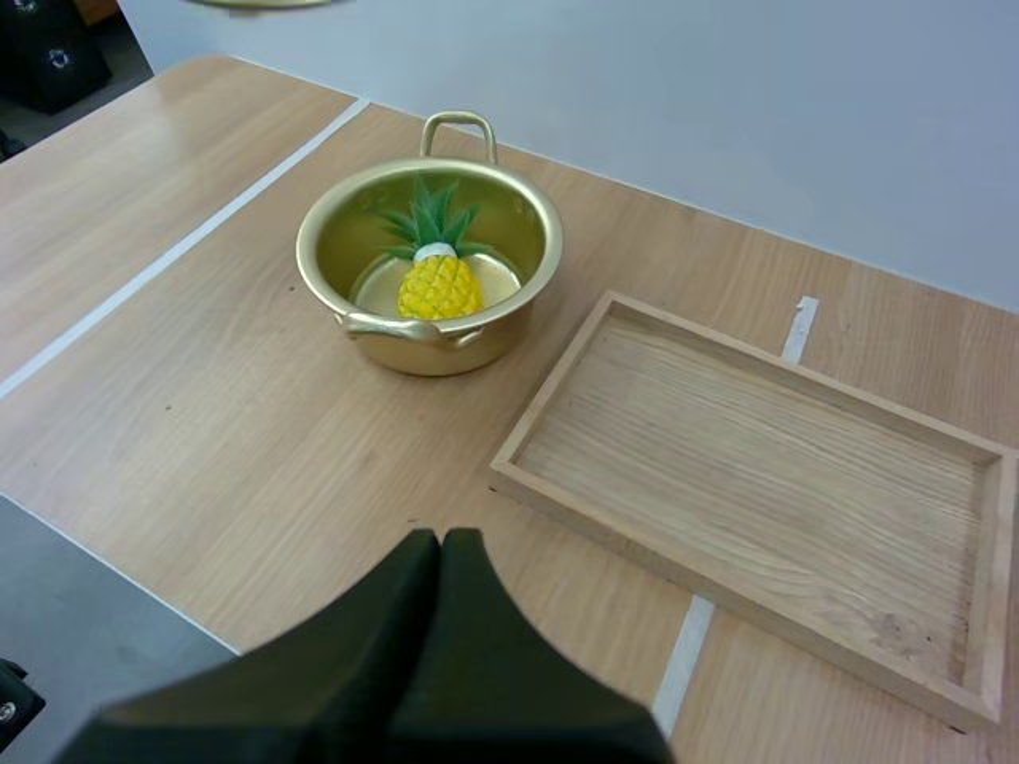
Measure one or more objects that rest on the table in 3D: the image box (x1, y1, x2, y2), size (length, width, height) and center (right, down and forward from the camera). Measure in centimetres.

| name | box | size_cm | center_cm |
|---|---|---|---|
| gold metal pot | [296, 111, 562, 376] | [16.5, 15.7, 8.9] | [-5.1, -7.7, 40.7] |

